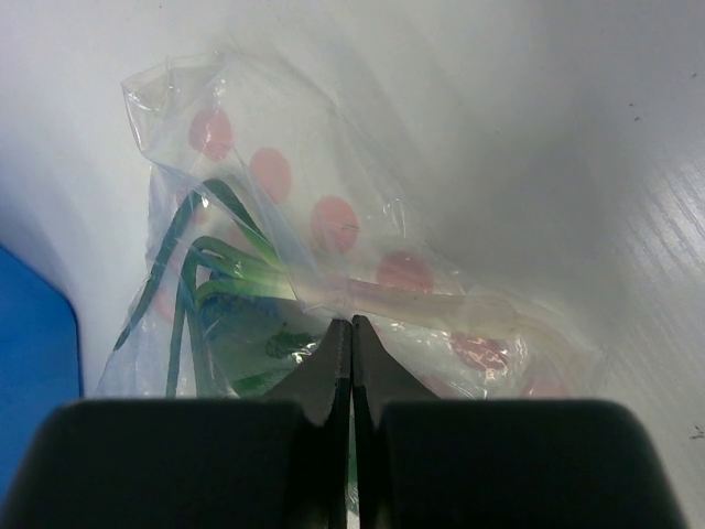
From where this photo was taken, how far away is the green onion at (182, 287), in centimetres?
25 centimetres

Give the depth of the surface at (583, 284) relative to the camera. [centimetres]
14 centimetres

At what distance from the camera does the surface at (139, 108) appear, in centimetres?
23 centimetres

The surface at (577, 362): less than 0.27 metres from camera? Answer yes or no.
yes

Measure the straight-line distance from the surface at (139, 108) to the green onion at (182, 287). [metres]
0.10 metres

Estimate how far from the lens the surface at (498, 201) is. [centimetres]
15 centimetres

